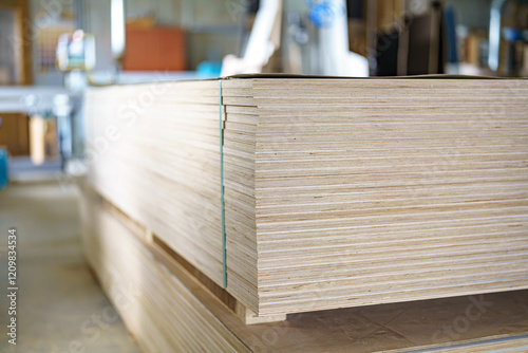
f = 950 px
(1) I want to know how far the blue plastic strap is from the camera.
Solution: roughly 2.10 m
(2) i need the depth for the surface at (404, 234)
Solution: roughly 2.07 m
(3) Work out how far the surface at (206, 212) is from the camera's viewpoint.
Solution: roughly 2.17 m
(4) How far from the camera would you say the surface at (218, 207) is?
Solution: roughly 2.13 m
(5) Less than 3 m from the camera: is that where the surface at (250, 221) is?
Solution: yes
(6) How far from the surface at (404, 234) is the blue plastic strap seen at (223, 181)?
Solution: roughly 0.42 m
